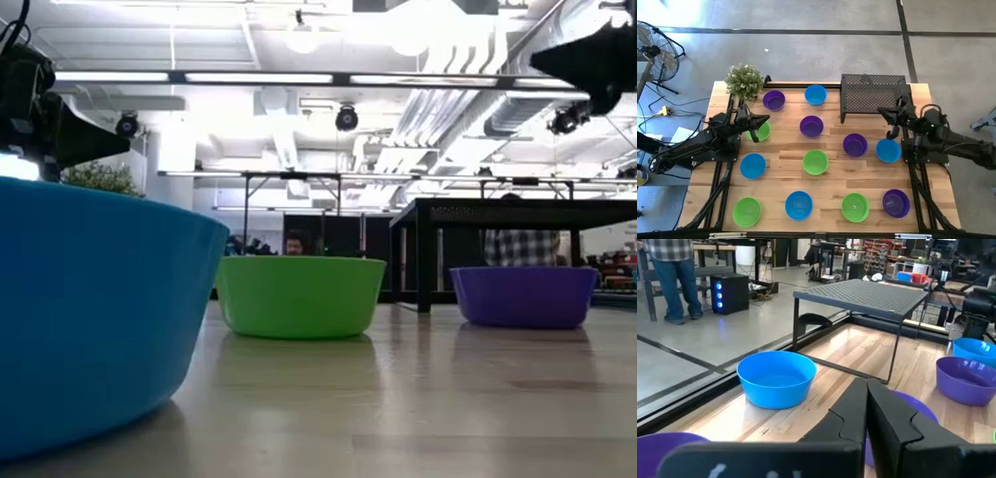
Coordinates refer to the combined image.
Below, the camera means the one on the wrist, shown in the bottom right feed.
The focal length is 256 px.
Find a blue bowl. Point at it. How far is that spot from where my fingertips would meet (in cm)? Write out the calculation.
Where the fingertips would meet: at (869, 393), depth ≈ 11.0 cm
Blue bowl: at (777, 377), depth ≈ 42.8 cm
Ahead = object depth − fingertip depth = 42.8 − 11.0 = 31.8 cm
Right of the fingertips ≈ -12.4 cm
Down from the fingertips ≈ 2.8 cm
Total distance = √(ahead² + right² + down²) = √(31.8² + (-12.4)² + 2.8²) = 34.2 cm
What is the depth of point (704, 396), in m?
0.35
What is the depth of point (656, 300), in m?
2.94
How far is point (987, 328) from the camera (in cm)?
65.9
